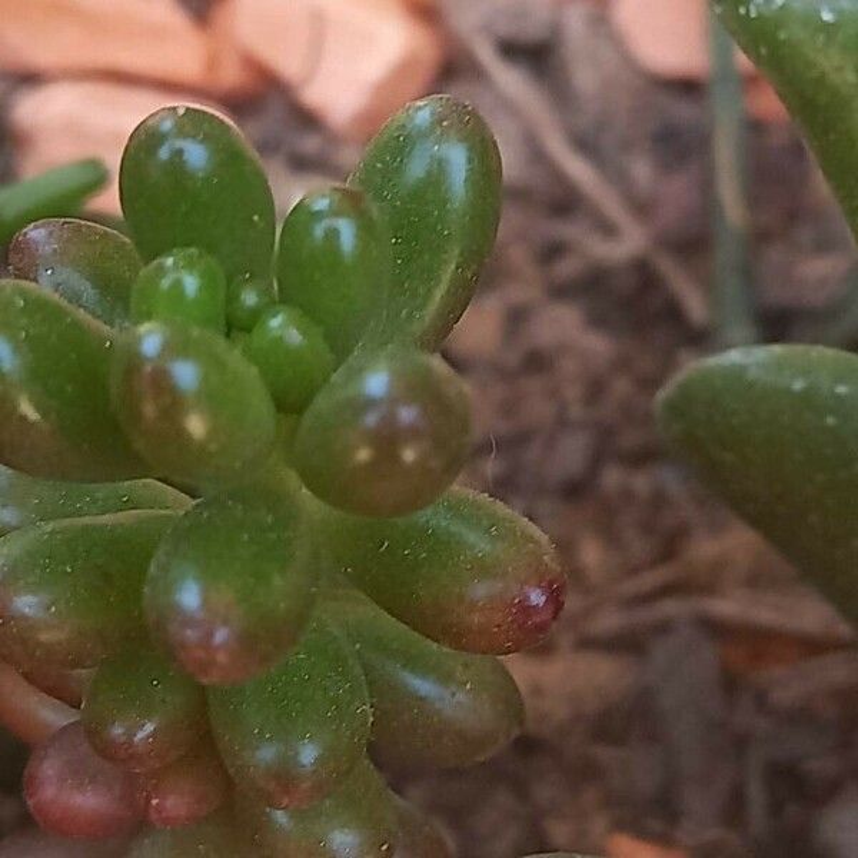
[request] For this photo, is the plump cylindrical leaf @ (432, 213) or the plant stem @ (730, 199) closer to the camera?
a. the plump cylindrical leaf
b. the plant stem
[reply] a
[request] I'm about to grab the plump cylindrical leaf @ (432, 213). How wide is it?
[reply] 0.3 inches.
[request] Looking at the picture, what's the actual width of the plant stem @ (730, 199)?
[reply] 0.1 inches.
